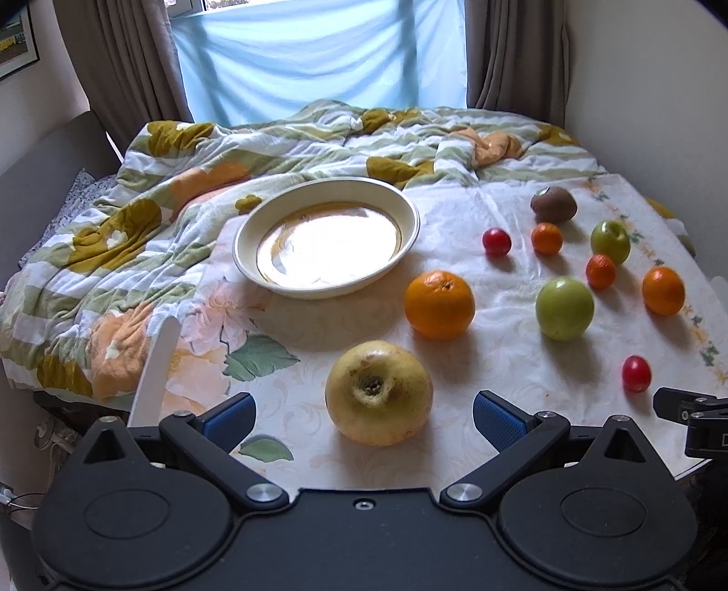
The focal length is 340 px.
### A shout from the camera bounces off each object. Which of the green apple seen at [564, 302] or the kiwi sends its echo back quicker?
the green apple

### Suppose the robot is aiming for the big orange seen at [438, 300] but is positioned above the green apple by mistake. To fix this, should it move right or left?
left

### Taking image rows numbered from the bottom, is the row of the kiwi minus the row of the big orange seen at [438, 300] positive or negative?
positive

### To make the kiwi as far from the camera as the green apple, which way would the kiwi need to move, toward the camera or away from the camera?
toward the camera

### If you covered the half of the photo that does show the kiwi, which half would stay visible, right or left?
left

### If the big orange seen at [438, 300] were moved halfway toward the green apple, would it then be left of the green apple in the camera's view?
yes

